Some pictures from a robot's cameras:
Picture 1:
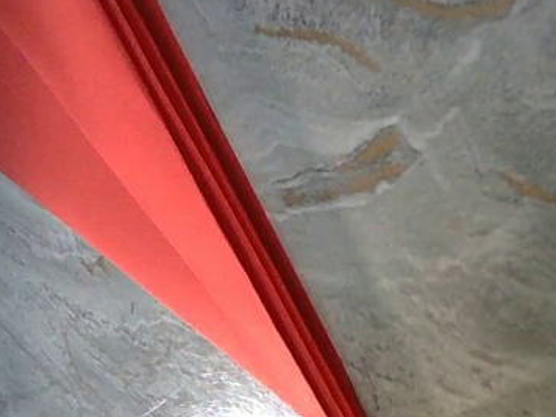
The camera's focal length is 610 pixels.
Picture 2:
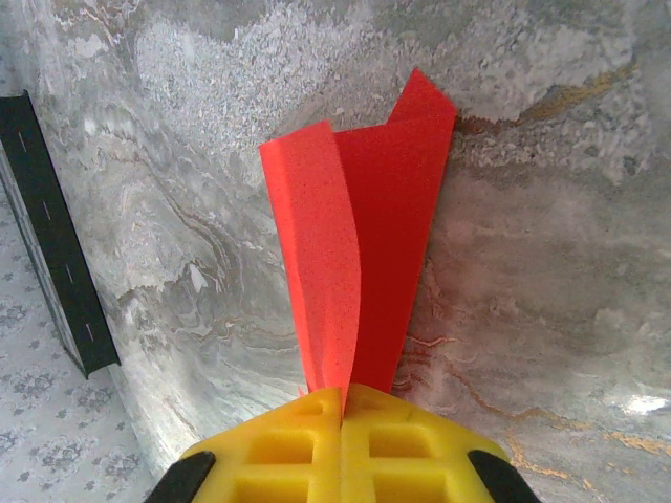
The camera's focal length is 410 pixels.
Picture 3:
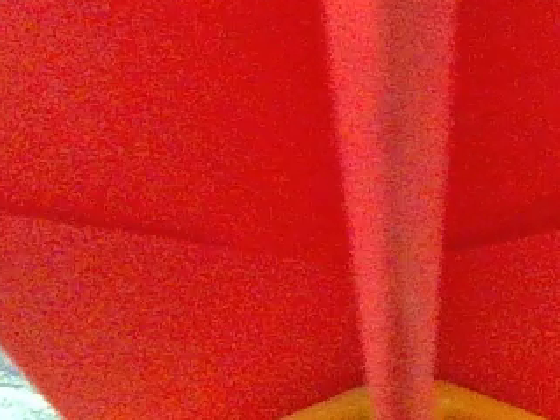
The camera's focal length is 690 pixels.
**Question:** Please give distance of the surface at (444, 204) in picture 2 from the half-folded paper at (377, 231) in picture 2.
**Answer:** approximately 19 millimeters

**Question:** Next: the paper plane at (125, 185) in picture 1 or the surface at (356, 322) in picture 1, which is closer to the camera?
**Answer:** the surface at (356, 322) in picture 1

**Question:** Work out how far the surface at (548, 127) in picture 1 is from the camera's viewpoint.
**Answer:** approximately 55 millimeters

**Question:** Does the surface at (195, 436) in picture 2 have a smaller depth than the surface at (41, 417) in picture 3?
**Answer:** no

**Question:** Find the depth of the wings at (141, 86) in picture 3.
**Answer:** approximately 59 millimeters

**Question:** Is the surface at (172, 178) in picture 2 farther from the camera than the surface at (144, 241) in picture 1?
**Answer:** yes

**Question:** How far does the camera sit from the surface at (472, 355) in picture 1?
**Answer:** approximately 72 millimeters

